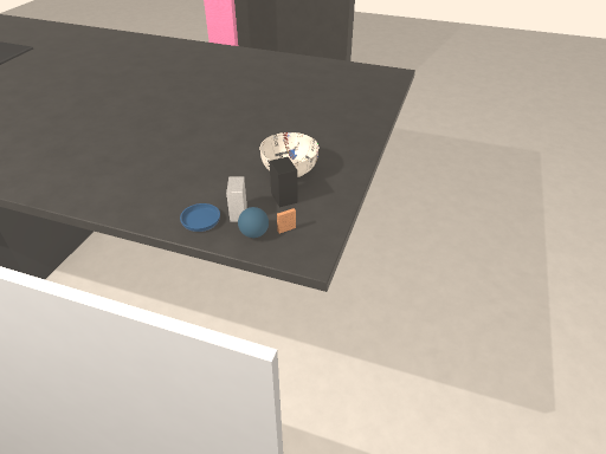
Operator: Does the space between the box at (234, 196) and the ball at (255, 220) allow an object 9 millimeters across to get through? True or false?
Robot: true
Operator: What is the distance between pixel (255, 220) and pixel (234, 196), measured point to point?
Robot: 80 millimeters
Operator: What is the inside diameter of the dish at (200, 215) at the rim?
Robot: 83 millimeters
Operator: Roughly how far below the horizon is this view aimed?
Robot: 41°
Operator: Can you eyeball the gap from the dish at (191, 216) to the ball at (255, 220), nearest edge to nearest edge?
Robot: 56 millimeters
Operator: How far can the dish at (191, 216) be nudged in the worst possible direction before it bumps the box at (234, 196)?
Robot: 22 millimeters
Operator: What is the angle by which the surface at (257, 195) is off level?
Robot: 0°
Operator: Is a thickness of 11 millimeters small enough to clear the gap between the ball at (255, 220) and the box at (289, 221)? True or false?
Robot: true
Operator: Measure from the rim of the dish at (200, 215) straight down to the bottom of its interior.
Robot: 12 millimeters
